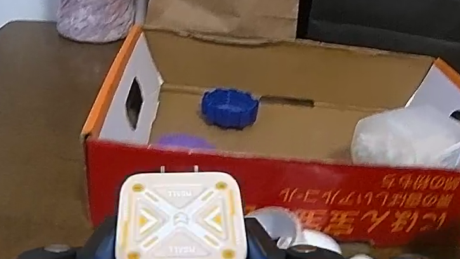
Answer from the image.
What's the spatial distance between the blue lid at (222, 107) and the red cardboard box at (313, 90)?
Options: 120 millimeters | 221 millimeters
120 millimeters
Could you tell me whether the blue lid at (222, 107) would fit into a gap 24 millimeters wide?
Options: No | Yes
No
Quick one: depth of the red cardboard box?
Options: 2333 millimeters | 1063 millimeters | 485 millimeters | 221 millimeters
485 millimeters
